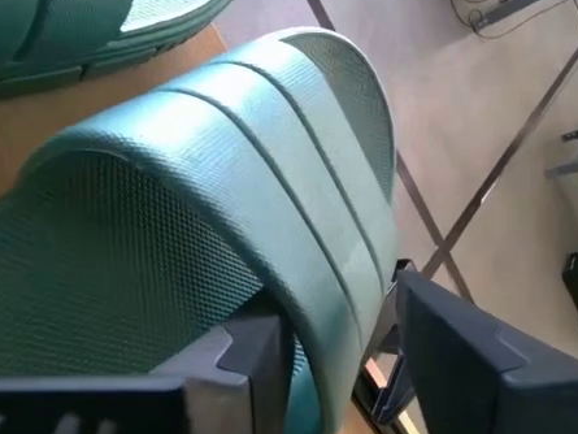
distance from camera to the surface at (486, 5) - 2.60 meters
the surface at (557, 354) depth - 0.06 meters
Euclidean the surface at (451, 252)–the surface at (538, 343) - 2.08 meters
